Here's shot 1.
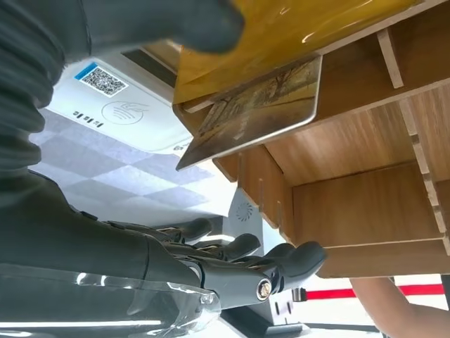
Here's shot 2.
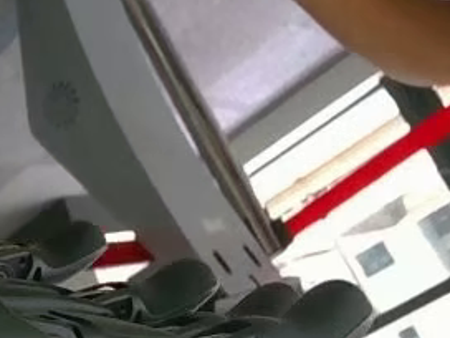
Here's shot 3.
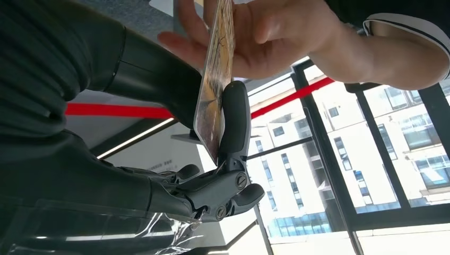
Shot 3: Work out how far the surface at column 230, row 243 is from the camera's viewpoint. Its depth is about 120.9 inches.
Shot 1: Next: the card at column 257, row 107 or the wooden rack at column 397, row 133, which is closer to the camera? The card, it seems.
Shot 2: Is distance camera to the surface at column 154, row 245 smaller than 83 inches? Yes
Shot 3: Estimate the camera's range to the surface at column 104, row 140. Around 171.0 inches.
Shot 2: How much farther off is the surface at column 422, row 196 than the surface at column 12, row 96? That's about 56.7 inches.
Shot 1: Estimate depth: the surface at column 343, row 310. 134.9 inches or so.
